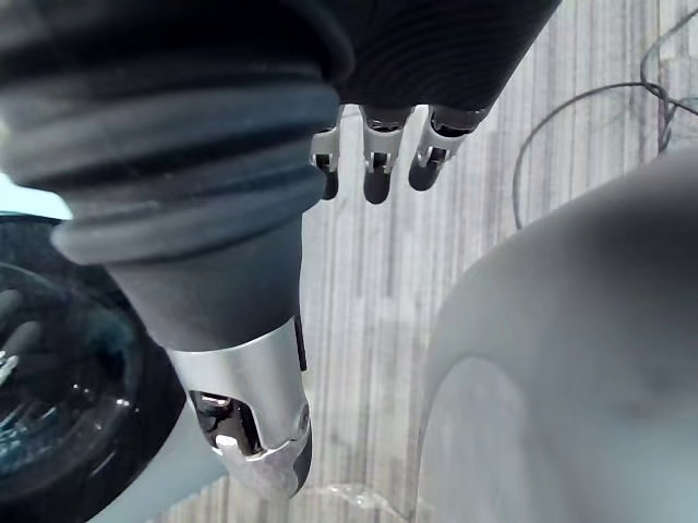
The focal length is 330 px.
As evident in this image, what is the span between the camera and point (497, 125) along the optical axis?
2.086ft

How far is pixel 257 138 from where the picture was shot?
0.06m

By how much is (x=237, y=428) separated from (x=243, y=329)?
0.03 metres

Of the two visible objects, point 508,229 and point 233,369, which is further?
point 508,229

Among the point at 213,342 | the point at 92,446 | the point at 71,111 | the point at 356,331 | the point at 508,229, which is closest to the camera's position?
the point at 71,111

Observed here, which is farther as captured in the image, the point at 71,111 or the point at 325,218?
the point at 325,218

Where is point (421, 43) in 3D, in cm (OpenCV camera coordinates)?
(1.7, -4.7, 6.7)

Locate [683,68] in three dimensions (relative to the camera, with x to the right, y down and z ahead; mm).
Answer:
(560, -333, 511)

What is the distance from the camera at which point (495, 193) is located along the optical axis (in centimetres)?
62.9

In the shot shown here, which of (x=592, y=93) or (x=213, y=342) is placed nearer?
(x=213, y=342)

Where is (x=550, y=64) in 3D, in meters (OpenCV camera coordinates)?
(0.390, -0.385, 0.603)

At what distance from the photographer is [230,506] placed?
2.746ft

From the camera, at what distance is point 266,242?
2.59 inches

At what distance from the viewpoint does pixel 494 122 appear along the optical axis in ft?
2.10

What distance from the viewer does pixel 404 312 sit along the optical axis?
689mm

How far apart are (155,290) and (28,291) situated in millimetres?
544

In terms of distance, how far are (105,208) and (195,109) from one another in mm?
23

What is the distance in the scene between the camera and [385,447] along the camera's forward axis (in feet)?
2.23

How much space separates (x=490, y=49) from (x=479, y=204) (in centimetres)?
62.2

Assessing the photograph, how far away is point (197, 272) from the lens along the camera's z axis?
61 mm

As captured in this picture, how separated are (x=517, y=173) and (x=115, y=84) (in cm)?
69.4

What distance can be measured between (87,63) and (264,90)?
0.076 ft

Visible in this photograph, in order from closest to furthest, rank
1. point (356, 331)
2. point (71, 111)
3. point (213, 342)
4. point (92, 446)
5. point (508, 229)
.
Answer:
point (71, 111), point (213, 342), point (92, 446), point (508, 229), point (356, 331)
